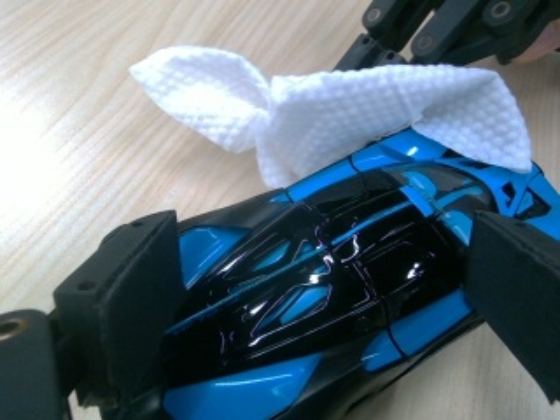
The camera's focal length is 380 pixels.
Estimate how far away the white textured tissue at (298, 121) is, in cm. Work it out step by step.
Physical size ≈ 11.9 cm
Edge pixels: (165, 111), (526, 139)
Apparent size = √((526 - 165)² + (139 - 111)²) = 362 px
Distance = focal length × physical size / apparent size = 380 × 11.9 / 362 = 12.5 cm
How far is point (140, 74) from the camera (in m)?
0.138
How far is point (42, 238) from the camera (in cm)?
13.9
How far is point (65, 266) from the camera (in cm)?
13.3
